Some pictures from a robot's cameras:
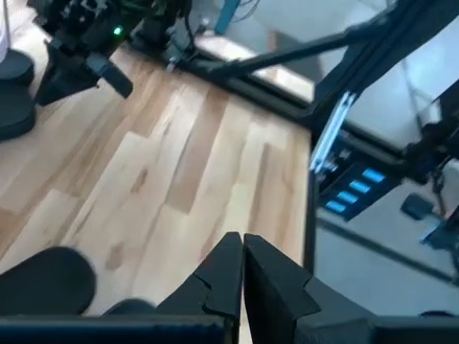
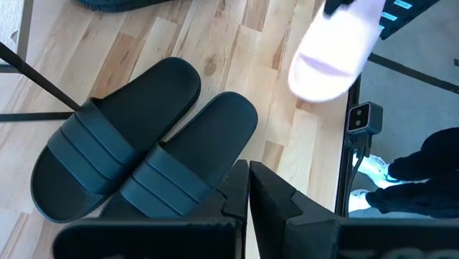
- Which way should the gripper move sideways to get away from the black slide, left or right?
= right
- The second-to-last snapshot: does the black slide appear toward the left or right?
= left
